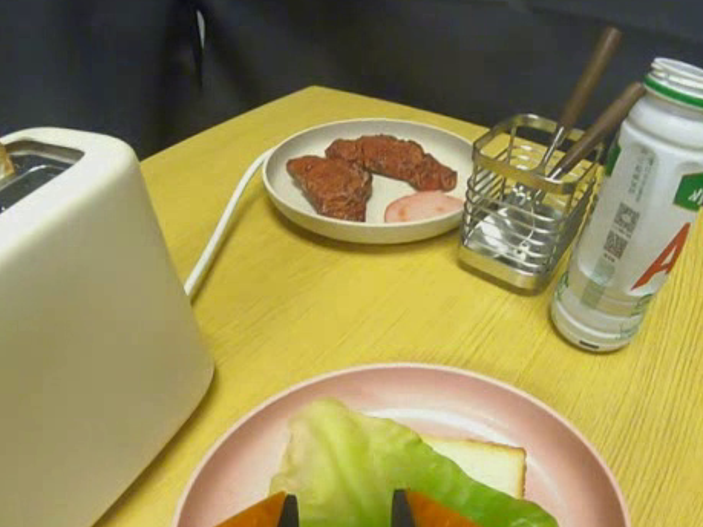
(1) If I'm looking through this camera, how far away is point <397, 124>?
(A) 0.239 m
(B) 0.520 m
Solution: B
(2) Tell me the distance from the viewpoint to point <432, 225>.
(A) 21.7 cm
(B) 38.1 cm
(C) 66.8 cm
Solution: B
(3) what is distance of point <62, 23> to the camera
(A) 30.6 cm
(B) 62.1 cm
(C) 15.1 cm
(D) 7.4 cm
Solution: B
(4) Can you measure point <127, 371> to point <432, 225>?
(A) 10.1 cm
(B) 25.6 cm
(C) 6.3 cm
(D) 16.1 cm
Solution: B
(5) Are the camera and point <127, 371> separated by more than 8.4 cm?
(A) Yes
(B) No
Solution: A
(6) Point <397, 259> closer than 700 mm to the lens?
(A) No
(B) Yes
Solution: B
